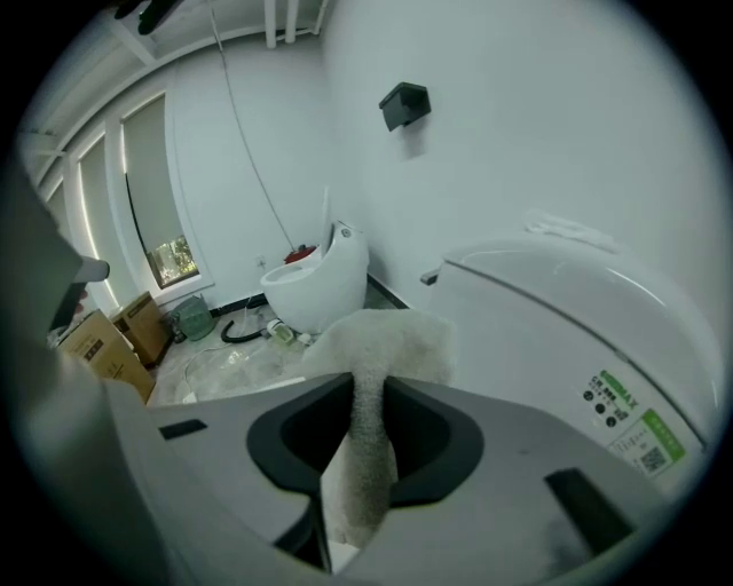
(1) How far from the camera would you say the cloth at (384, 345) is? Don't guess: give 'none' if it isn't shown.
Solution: 109 millimetres
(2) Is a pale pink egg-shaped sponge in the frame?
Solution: no
